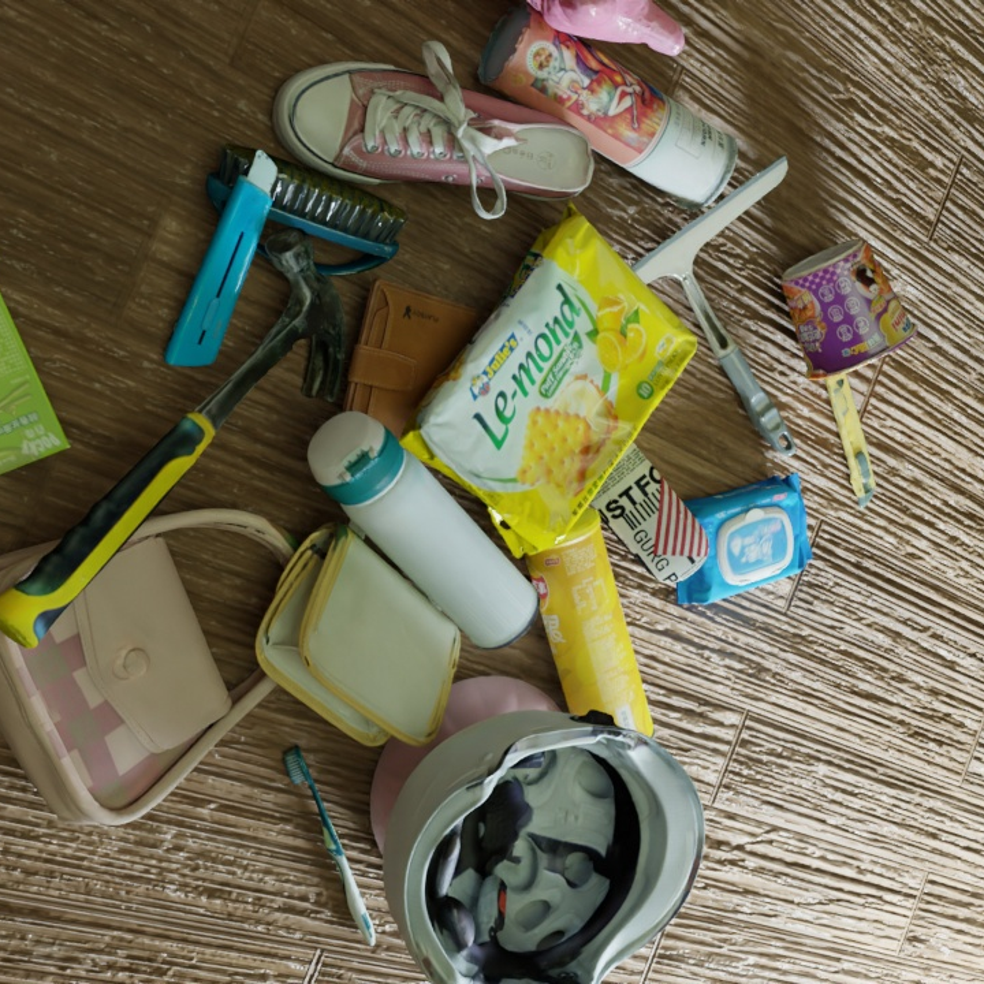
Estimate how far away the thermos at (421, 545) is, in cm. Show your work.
Opposite edges: (321, 426), (526, 632)
True size across the view ≈ 21.8 cm
Size in the image = sqrt((526 - 321)^2 + (632 - 426)^2) = 291 px
Focal length ≈ 1250 px
Depth = focal length * true size / size in the image = 1250 * 21.8 / 291 = 93.6 cm
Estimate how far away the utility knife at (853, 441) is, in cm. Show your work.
Opposite edges: (836, 374), (869, 502)
True size across the view ≈ 13.0 cm
Size in the image = sqrt((869 - 836)^2 + (502 - 374)^2) = 132 px
Depth = focal length * true size / size in the image = 1250 * 13.0 / 132 = 123.1 cm
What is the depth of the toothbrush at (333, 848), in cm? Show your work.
Opposite edges: (287, 748), (375, 944)
True size across the view ≈ 17.1 cm
Size in the image = sqrt((375 - 287)^2 + (944 - 748)^2) = 215 px
Depth = focal length * true size / size in the image = 1250 * 17.1 / 215 = 99.4 cm
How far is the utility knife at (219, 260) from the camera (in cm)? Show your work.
Opposite edges: (268, 155), (185, 367)
True size across the view ≈ 15.7 cm
Size in the image = sqrt((268 - 185)^2 + (367 - 155)^2) = 228 px
Depth = focal length * true size / size in the image = 1250 * 15.7 / 228 = 86.1 cm
